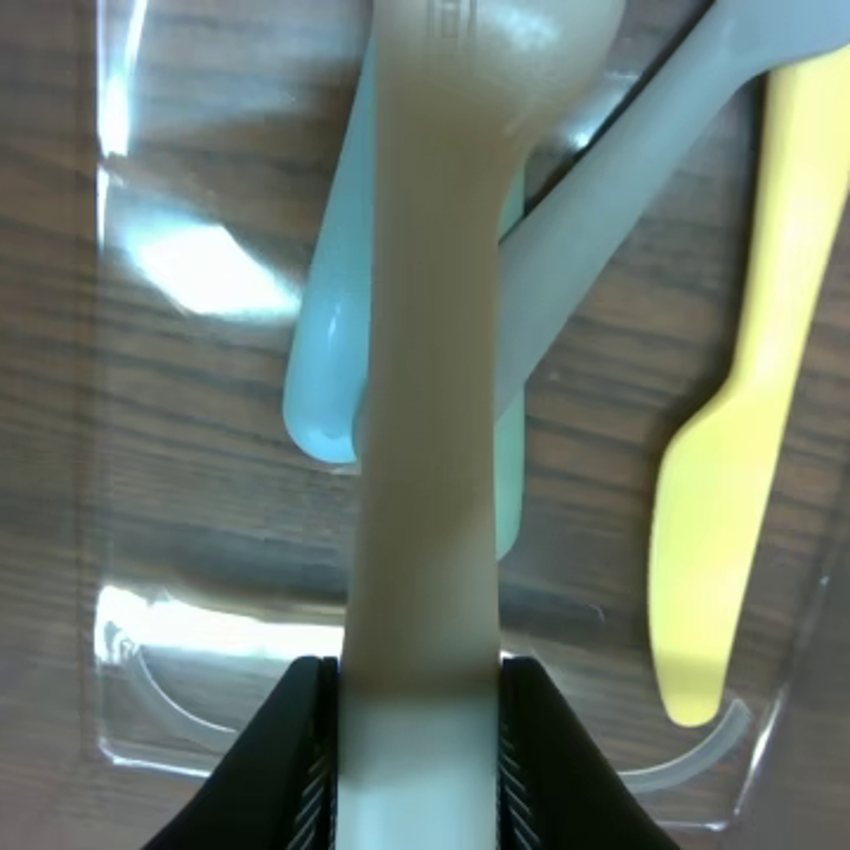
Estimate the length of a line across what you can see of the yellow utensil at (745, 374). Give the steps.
True size: about 13.2 cm
Endpoints: (661, 695), (831, 53)
Size in the image = sqrt((831 - 661)^2 + (695 - 53)^2) = 664 px
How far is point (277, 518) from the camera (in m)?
0.170
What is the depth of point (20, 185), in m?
0.150
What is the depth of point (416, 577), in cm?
8.6
